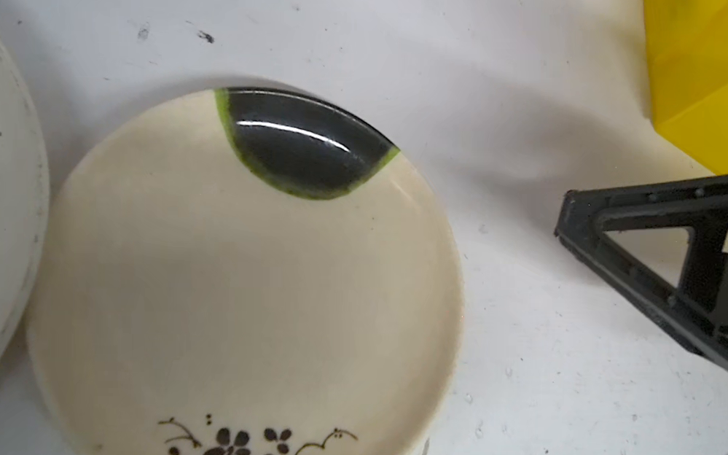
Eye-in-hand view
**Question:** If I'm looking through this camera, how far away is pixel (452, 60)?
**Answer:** I'd say 11.6 in.

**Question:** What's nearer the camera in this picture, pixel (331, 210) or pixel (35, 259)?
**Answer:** Closer: pixel (35, 259)

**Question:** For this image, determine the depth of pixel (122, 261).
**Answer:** 7.6 in, roughly.

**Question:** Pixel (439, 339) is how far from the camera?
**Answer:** Approximately 8.6 in.

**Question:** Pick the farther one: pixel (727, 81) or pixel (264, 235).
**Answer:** It's pixel (727, 81).

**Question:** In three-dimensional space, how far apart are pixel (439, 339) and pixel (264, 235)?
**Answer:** They're about 3.4 in apart.

